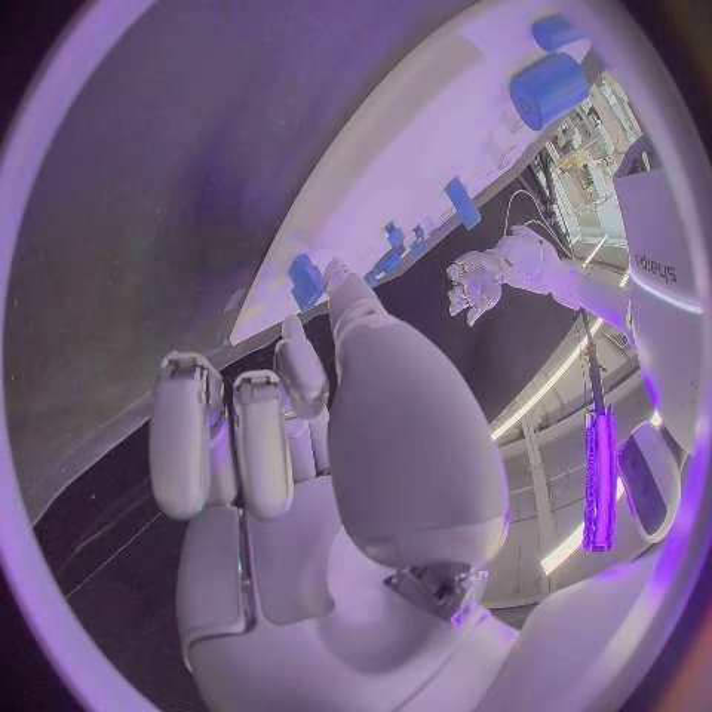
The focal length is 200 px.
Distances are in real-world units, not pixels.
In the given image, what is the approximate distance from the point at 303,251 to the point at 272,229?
0.097 feet

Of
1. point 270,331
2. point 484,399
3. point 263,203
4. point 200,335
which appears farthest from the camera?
point 484,399

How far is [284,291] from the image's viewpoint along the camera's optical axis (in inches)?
6.16

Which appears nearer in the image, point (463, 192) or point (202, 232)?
point (202, 232)

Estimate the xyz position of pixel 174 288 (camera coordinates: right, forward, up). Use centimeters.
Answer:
(-8.4, 7.1, 2.6)

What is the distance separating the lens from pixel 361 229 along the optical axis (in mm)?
123

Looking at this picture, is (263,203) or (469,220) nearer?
(263,203)

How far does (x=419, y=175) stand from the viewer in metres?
0.10

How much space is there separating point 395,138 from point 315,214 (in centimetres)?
4.7

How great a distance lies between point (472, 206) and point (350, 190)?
0.12 meters

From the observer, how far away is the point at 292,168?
69mm

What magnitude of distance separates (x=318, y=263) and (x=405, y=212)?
79 millimetres

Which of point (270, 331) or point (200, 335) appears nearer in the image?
point (200, 335)

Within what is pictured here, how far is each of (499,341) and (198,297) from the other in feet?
4.50

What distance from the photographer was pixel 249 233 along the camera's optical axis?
0.279 feet

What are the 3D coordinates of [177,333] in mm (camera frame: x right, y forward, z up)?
(-107, 96, 12)

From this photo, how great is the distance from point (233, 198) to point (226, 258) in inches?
1.25

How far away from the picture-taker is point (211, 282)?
0.09m

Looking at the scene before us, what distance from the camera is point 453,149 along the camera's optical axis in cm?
8.7

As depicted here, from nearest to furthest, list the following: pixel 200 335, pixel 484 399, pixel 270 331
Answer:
pixel 200 335 → pixel 270 331 → pixel 484 399

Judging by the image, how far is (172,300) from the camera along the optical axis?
7.6cm

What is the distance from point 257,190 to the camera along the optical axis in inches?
2.64

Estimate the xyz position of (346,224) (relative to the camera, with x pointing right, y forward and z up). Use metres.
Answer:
(-0.002, 0.105, 0.061)
